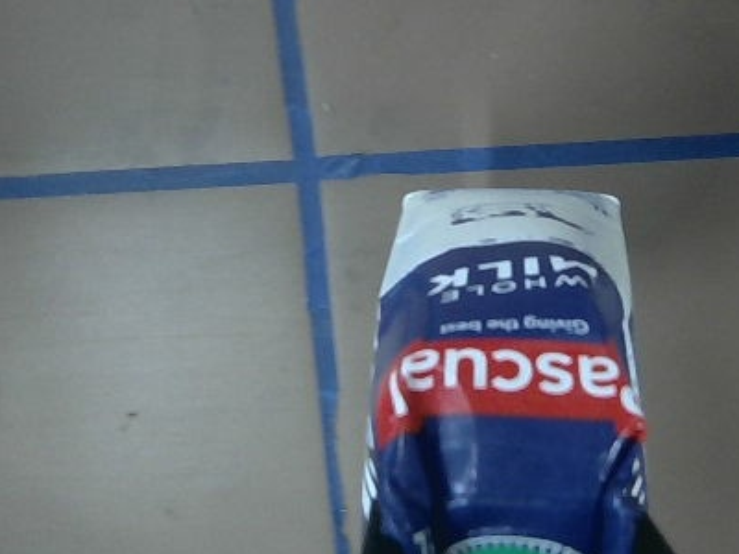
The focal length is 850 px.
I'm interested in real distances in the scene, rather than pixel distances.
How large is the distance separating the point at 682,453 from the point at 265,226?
0.697 feet

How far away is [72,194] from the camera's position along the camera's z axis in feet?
1.245

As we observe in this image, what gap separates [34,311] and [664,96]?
0.950ft

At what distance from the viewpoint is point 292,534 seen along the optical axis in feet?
1.371

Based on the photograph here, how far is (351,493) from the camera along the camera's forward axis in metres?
0.407

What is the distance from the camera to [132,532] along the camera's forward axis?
1.407ft

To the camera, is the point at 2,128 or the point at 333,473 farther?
the point at 333,473

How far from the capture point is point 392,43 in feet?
1.122

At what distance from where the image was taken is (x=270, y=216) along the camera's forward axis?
371mm

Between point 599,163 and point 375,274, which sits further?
point 375,274

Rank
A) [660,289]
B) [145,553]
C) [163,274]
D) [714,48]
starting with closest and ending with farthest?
[714,48], [660,289], [163,274], [145,553]

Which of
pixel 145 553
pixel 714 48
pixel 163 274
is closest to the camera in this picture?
pixel 714 48

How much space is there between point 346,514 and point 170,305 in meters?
0.127

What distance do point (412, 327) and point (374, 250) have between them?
0.206m

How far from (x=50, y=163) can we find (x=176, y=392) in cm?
11.5

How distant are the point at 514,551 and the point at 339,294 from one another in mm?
248

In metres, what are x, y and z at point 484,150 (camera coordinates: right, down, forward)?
(0.048, -0.053, 0.350)

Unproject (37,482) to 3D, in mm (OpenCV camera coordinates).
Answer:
(-156, 97, 427)

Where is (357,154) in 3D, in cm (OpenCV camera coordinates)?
(-0.5, -5.2, 35.8)

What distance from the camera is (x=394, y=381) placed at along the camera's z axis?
153 mm

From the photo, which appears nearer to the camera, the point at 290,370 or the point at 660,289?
the point at 660,289

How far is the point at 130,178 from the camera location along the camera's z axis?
0.374 m

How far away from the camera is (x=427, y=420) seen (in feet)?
0.478
